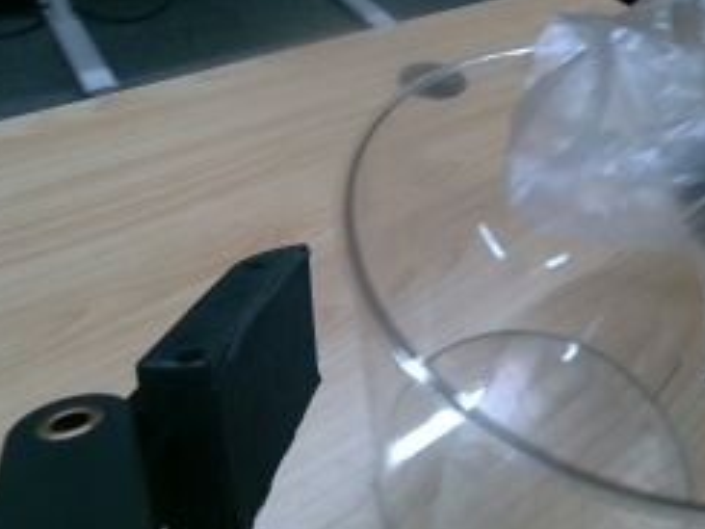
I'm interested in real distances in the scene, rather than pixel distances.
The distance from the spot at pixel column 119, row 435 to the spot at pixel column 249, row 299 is 2.4 cm.
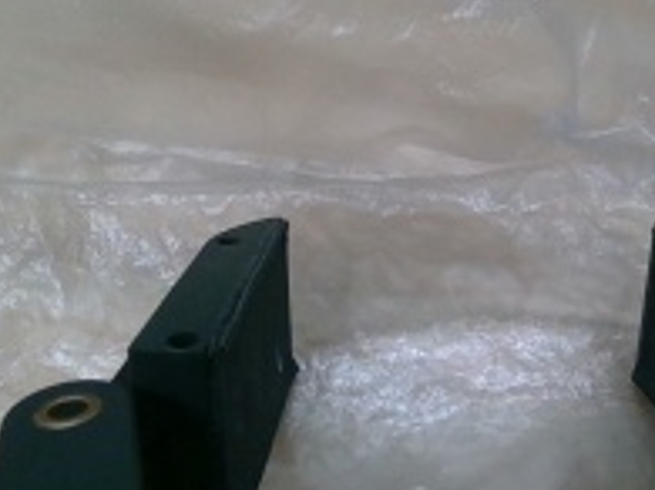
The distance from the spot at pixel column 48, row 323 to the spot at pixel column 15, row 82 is 5.5 cm.
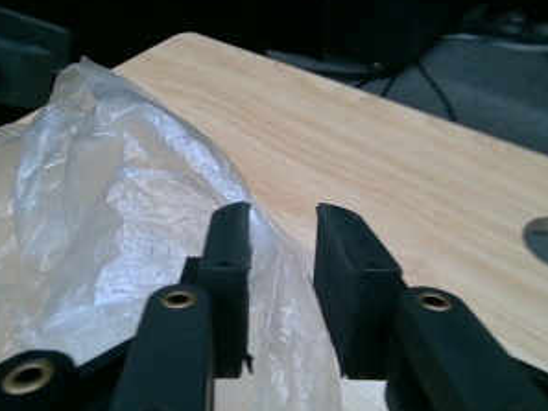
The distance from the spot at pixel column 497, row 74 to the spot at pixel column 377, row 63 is 45.3 cm.
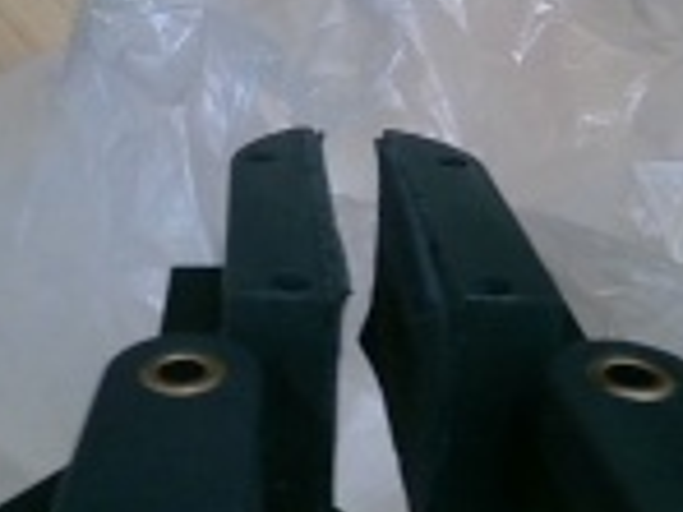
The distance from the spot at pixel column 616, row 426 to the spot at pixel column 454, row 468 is 1.7 cm.
